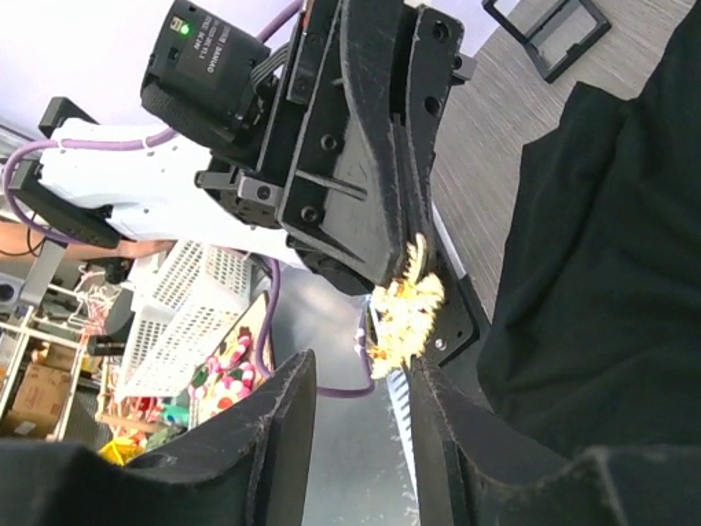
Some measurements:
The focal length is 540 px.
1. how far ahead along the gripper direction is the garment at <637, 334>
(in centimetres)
12.3cm
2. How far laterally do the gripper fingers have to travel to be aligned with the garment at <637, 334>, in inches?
right: 6.9in
